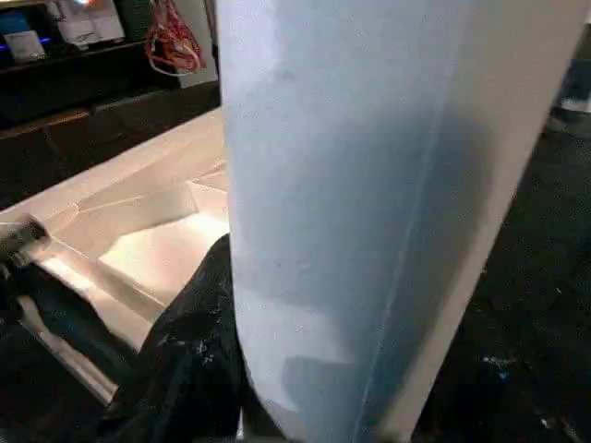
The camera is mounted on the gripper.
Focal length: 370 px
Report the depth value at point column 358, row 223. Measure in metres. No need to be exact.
approx. 0.05m
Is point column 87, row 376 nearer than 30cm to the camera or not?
yes
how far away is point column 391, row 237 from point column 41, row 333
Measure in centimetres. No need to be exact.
approx. 24cm
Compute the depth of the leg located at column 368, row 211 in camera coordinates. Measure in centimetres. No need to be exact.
approx. 5cm
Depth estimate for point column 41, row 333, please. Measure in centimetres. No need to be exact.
approx. 21cm
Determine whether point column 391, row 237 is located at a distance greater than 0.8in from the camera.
yes
